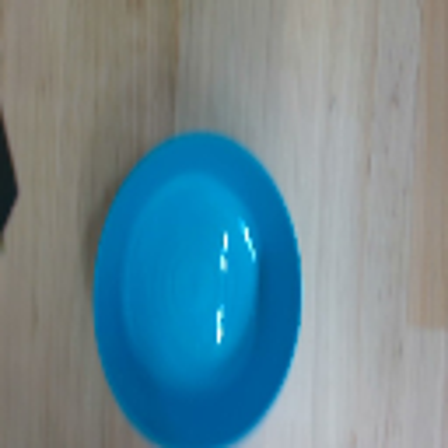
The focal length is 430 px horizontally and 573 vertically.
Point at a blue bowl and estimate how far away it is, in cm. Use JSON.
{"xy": [197, 267], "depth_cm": 28.2}
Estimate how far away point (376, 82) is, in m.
0.296
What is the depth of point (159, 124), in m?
0.277
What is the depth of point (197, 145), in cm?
27.0
